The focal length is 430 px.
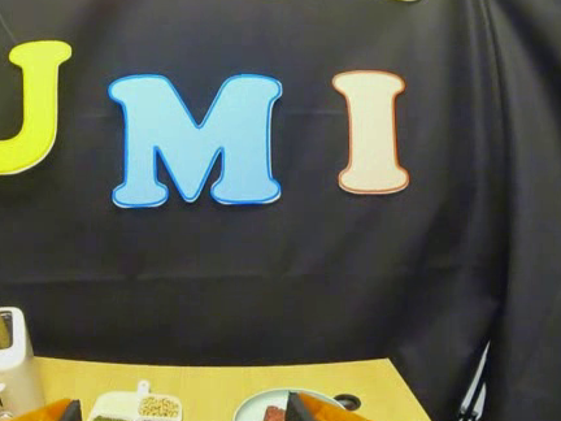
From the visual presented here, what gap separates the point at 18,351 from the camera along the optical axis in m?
0.51

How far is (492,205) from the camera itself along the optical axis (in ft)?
3.01

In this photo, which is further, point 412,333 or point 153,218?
point 412,333

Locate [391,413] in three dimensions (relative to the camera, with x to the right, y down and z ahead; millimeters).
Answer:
(223, 405, 661)

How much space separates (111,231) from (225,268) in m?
0.26

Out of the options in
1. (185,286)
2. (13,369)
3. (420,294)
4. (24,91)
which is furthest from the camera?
(420,294)

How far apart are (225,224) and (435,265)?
0.52 m

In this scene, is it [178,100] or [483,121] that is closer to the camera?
[178,100]

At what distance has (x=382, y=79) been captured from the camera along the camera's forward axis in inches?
35.28

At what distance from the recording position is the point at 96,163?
2.513 ft

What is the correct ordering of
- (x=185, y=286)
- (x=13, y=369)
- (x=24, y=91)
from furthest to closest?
(x=185, y=286) > (x=24, y=91) > (x=13, y=369)

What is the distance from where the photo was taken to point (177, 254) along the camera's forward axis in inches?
33.19

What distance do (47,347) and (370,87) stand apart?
3.252 feet

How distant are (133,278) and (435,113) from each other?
81.5 centimetres

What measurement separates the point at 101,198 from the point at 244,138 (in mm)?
322

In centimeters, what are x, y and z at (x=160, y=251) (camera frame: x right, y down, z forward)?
(-24.6, 9.6, 83.3)

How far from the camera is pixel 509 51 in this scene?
84.8cm

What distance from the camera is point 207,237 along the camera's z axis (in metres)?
0.85

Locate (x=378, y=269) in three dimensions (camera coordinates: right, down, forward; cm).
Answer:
(23.2, 15.0, 94.7)

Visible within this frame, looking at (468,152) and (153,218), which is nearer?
(153,218)

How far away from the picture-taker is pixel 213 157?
32.83 inches

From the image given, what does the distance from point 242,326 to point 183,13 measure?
2.557 feet

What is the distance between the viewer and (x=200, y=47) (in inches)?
30.96
